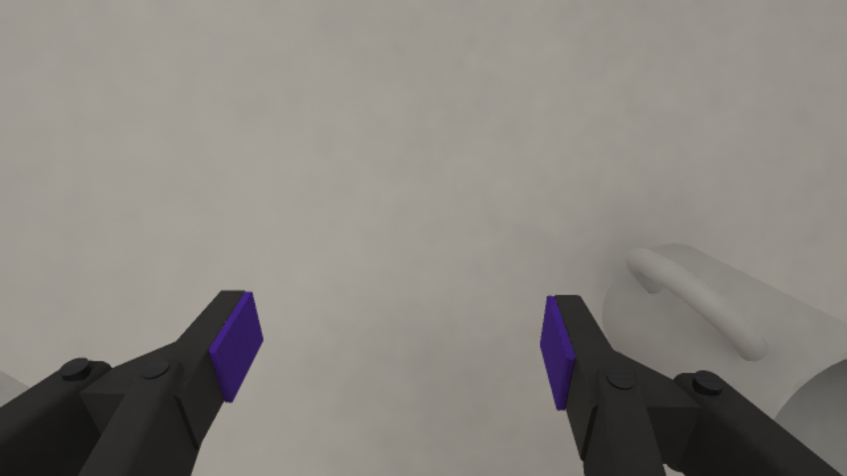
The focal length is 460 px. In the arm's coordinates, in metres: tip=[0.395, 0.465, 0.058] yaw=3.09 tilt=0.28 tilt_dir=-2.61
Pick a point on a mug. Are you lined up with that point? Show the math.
Mug: at (757, 362)
Going straight down, the gripper lands at: (365, 205)
Gap right in the image ≈ 0.130 m
Gap up in the image ≈ -0.043 m
Image right, in the arm's axes = (cos(yaw), sin(yaw)) = (cos(3.09), sin(3.09)) = (-0.999, 0.052)
Image up, in the arm's axes = (-sin(yaw), cos(yaw)) = (-0.052, -0.999)
Move = gap right · image right + gap up · image up = 0.130 · (-0.999, 0.052) + (-0.043) · (-0.052, -0.999) = (-0.128, 0.050) m
Goal = tip + move = (0.395, 0.465) + (-0.128, 0.050) = (0.267, 0.515) m
Length of the move = √((-0.128)² + 0.050²) = 0.137 m
Lined up (within 0.02 m)? 0.137 ≥ 0.02, so no
